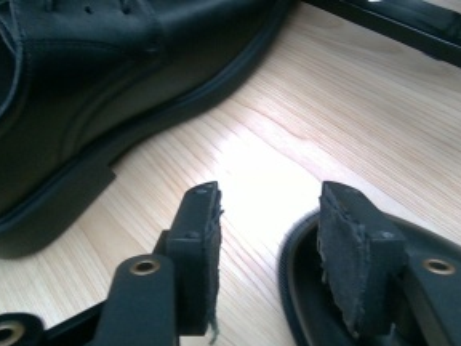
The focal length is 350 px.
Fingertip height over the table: 7.8 cm
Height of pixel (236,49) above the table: 2.5 cm
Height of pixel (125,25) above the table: 7.6 cm
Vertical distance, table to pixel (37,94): 8.1 cm
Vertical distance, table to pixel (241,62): 1.6 cm
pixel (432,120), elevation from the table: 0.0 cm
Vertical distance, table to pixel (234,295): 0.0 cm
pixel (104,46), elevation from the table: 7.6 cm
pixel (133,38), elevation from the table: 7.0 cm
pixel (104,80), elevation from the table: 6.4 cm
